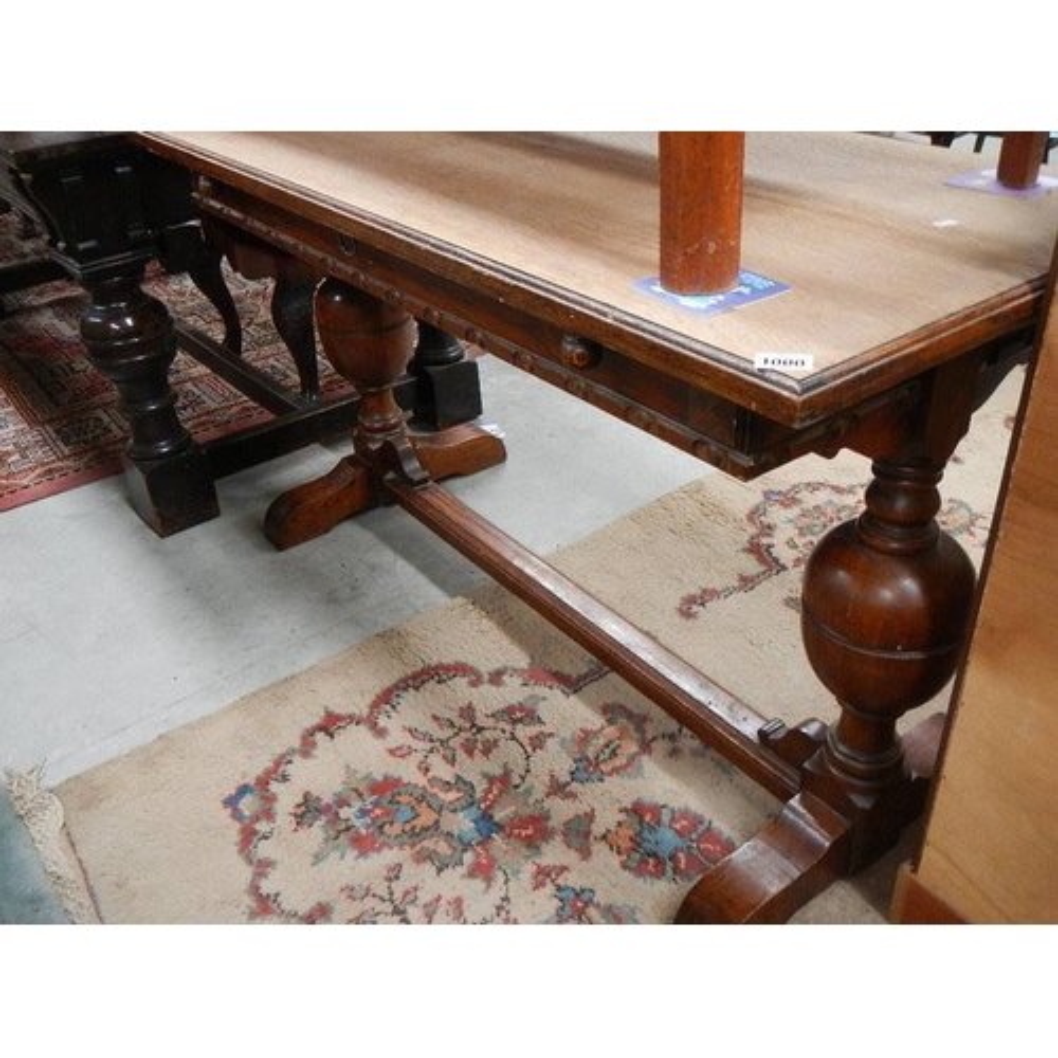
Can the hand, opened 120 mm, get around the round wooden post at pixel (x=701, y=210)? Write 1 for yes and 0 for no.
1

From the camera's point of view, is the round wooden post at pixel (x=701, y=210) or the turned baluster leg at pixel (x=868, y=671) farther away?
The turned baluster leg.

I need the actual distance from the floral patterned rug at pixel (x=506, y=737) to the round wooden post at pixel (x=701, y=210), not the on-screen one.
88.0 cm.

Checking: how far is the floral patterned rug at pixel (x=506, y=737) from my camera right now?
204.7 cm.

